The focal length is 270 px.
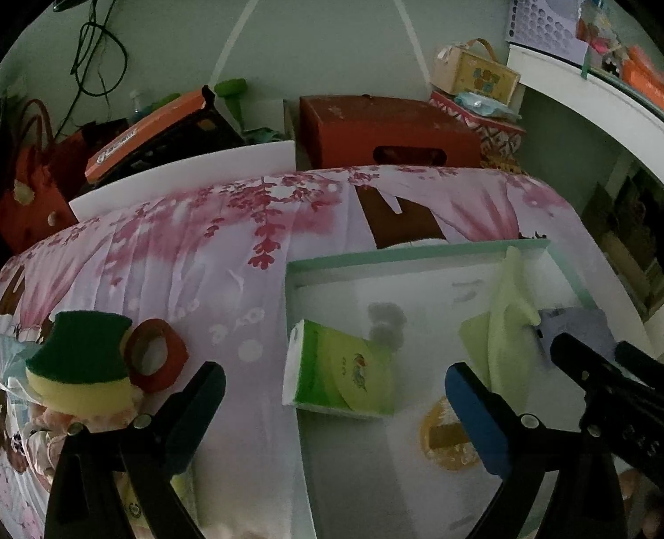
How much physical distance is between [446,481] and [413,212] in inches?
10.60

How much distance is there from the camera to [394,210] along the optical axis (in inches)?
11.86

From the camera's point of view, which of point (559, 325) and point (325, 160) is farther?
point (325, 160)

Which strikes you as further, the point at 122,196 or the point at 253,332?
the point at 122,196

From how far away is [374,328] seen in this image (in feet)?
0.651

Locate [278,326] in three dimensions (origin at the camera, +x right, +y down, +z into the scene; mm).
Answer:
(-41, 43, 201)

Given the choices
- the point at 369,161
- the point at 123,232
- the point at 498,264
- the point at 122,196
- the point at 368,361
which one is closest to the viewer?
the point at 368,361

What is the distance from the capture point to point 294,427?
5.91 inches

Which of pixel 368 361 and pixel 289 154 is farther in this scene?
pixel 289 154

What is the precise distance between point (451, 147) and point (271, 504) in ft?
1.875

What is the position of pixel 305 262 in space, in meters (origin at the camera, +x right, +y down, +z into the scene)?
(-0.020, -0.005, 0.207)

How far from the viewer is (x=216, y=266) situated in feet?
0.785

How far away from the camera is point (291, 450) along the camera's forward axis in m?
0.140

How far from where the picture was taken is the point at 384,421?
0.499 ft

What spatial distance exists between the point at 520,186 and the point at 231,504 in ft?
1.809

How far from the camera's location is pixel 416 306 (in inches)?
8.33

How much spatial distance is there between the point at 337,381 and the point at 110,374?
132mm

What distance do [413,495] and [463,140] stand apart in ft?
1.817

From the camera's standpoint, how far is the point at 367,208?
0.302 m

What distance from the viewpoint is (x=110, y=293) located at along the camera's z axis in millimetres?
212

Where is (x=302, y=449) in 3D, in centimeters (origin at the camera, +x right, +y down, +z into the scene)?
(-1.6, 9.5, 12.0)

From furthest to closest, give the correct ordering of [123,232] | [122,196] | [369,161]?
[369,161] → [122,196] → [123,232]

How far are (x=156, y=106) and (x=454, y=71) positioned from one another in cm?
67.5
